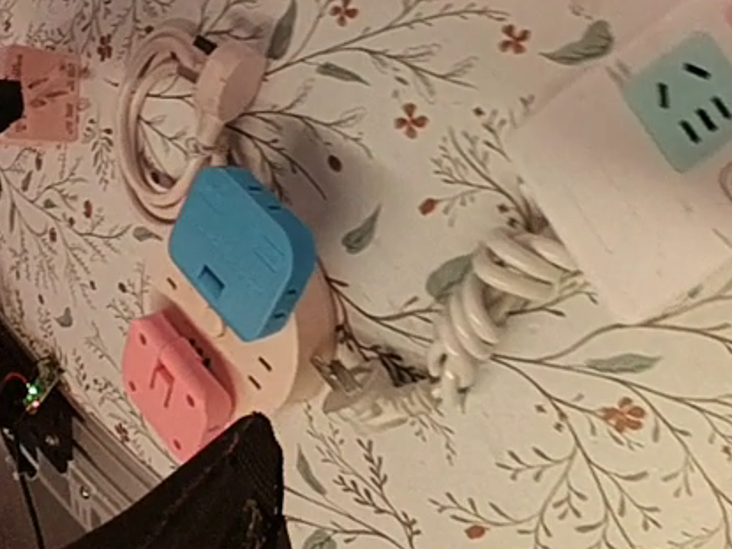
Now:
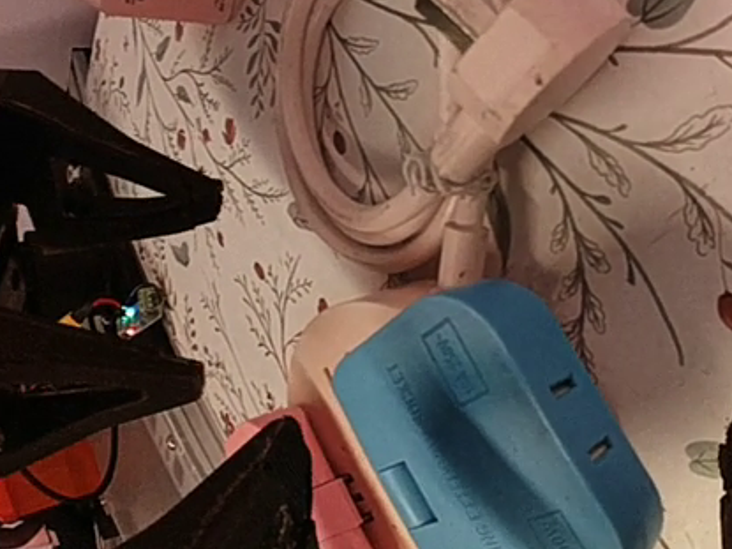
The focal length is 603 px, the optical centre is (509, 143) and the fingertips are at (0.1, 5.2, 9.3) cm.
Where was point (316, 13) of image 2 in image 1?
[131, 110]
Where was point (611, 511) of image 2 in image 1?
[283, 227]
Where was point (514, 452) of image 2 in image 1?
[242, 220]
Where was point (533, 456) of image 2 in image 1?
[249, 216]
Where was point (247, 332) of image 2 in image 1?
[122, 339]
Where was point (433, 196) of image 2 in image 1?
[200, 158]
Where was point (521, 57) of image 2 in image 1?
[215, 74]
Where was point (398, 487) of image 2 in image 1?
[205, 283]
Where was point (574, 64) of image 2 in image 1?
[237, 73]
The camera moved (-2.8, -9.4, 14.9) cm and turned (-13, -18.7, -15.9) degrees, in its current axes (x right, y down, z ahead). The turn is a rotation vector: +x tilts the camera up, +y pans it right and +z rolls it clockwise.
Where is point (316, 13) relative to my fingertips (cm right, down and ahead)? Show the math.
In image 1: (131, 110)
Lens distortion: too large to triangulate
Estimated depth ≈ 18.4 cm
Right of the camera ≈ -6.2 cm
Down from the camera ≈ -4.2 cm
From the fingertips = (right, down, depth) - fingertips = (-6.2, -4.2, 18.4) - (0.1, 5.2, 9.3) = (-6.3, -9.4, 9.1) cm
If I closed now, would that point be between the fingertips? no
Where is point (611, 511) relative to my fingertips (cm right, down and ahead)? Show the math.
In image 1: (283, 227)
Lens distortion: too large to triangulate
Estimated depth ≈ 8.2 cm
Right of the camera ≈ 1.6 cm
Down from the camera ≈ 5.8 cm
From the fingertips = (right, down, depth) - fingertips = (1.6, 5.8, 8.2) - (0.1, 5.2, 9.3) = (1.5, 0.6, -1.1) cm
If I closed now, would that point be between the fingertips? yes
